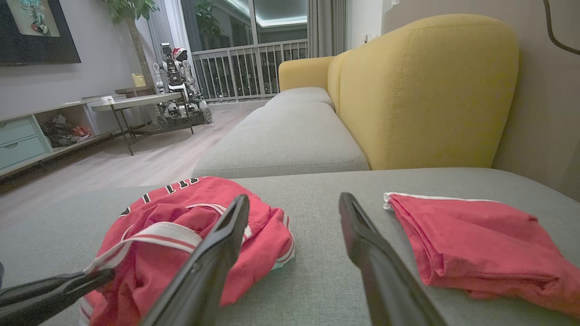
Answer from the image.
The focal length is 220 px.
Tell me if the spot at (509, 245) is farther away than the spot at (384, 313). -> yes
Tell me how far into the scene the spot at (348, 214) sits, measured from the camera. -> It's about 9.3 centimetres away.
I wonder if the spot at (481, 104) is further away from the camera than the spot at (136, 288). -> yes
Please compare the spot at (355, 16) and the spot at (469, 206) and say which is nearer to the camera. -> The spot at (469, 206).
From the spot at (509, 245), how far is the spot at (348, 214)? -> Just about 21.0 centimetres.
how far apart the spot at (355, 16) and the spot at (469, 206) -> The distance is about 295.2 centimetres.
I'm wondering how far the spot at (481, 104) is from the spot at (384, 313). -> Best guess: 65.5 centimetres.
